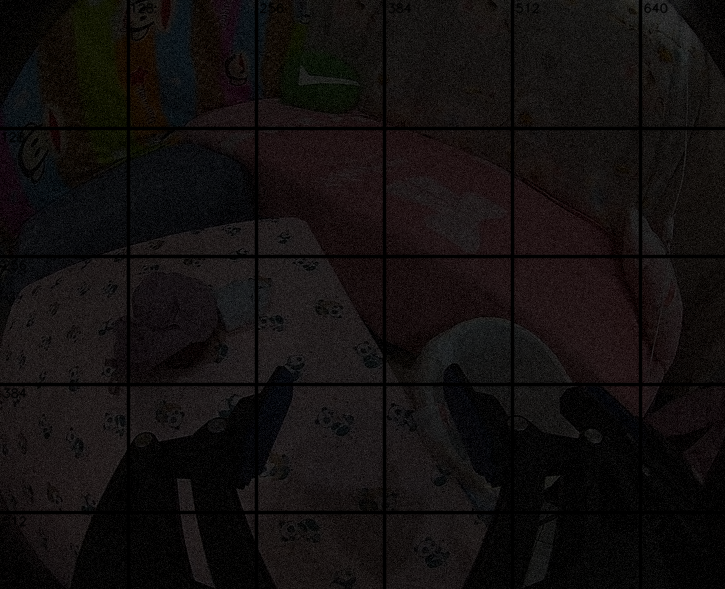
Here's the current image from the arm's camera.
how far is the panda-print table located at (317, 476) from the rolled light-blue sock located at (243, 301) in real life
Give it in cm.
19.3 centimetres
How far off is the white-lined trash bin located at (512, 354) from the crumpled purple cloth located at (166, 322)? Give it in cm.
45.8 centimetres
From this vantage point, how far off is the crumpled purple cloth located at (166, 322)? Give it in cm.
20.8 centimetres
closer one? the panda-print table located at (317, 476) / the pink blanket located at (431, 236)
The panda-print table
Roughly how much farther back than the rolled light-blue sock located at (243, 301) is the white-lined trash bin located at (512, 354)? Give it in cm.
11.1 centimetres
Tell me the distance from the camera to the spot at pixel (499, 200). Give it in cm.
62.2 centimetres
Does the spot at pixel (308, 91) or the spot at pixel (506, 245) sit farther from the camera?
The spot at pixel (308, 91)
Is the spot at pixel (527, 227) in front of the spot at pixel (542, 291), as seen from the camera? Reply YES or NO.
NO
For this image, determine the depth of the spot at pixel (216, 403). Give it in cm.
23.2 centimetres
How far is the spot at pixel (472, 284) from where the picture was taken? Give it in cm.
40.7 centimetres
